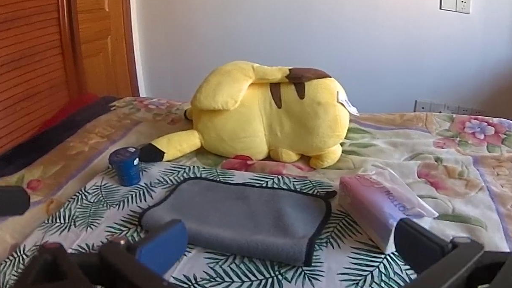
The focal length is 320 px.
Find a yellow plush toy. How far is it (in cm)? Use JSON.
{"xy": [256, 111], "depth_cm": 71.7}
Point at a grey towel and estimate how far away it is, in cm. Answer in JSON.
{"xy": [235, 218], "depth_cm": 49.9}
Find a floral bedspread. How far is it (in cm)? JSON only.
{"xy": [461, 165], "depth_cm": 70.7}
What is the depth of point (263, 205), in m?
0.54
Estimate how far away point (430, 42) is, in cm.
147.7
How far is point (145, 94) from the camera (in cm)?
200.2
